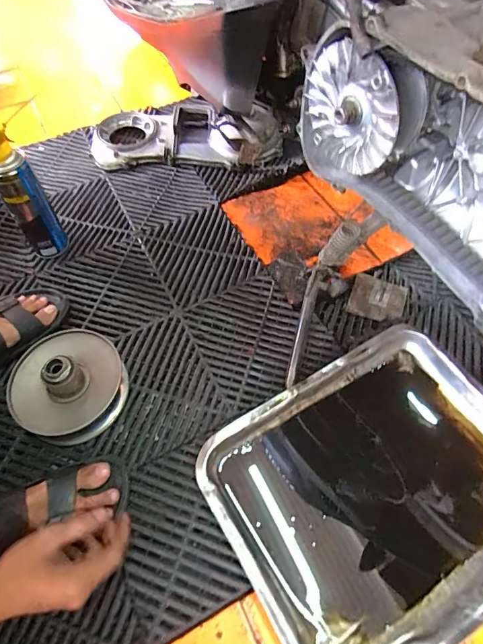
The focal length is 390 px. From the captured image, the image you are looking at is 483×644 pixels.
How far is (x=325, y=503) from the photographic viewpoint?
121.1cm

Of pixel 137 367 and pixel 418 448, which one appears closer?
pixel 137 367

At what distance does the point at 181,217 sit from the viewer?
0.779 meters

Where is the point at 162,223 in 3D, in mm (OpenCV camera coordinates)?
(-158, -197, 761)

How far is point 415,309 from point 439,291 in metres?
0.057

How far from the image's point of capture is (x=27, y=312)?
24.36 inches

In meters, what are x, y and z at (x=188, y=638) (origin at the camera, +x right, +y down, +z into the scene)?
(-0.060, 0.344, 0.455)

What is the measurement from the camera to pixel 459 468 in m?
0.719

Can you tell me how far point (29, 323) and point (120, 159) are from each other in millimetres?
423

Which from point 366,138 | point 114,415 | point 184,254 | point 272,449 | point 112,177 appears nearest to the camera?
point 366,138

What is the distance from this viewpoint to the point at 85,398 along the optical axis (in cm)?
55.2

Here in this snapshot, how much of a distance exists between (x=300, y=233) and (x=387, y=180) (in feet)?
0.924

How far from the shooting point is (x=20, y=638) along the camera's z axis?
45.1cm

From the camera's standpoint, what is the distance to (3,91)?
1098 mm

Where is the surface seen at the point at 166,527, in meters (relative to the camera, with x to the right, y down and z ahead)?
(-0.096, 0.258, 0.514)

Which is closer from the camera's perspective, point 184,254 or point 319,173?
point 319,173

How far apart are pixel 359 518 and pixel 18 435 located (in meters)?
0.932

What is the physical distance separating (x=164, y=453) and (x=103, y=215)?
488mm

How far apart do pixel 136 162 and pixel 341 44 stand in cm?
57.0

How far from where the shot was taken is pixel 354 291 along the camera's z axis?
68.7cm

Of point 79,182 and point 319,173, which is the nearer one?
point 319,173

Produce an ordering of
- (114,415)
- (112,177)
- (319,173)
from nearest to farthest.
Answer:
1. (319,173)
2. (114,415)
3. (112,177)

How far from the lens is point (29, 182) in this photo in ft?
2.002
